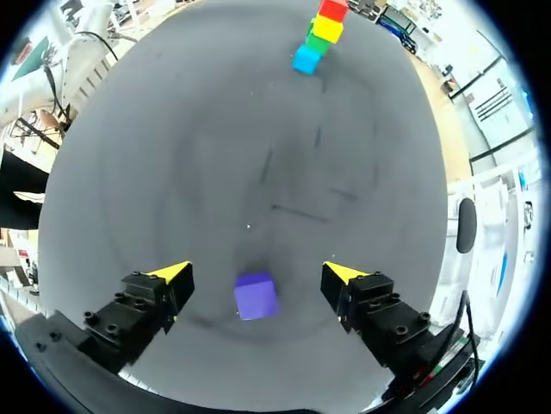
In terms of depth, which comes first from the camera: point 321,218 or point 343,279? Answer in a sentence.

It's point 343,279.

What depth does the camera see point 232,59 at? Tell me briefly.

Approximately 19.8 cm.

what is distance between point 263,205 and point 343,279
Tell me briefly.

About 10.2 cm apart.

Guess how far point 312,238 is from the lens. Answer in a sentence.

I'd estimate 16.7 cm.

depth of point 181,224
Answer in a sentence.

The depth is 15.4 cm.

